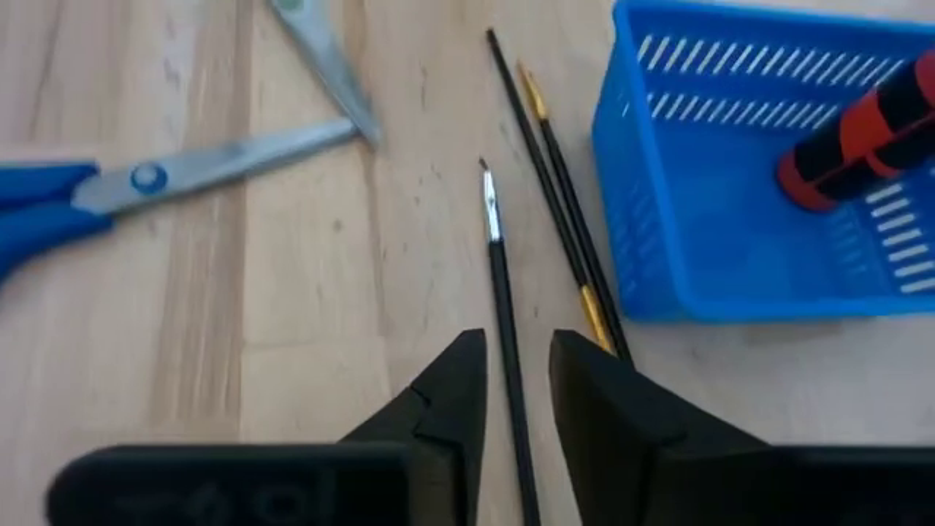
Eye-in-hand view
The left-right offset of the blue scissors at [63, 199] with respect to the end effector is 0.143 m to the left.
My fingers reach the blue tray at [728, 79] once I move 0.093 m to the right, 0.059 m up and 0.106 m forward.
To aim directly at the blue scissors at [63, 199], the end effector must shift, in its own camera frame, up.
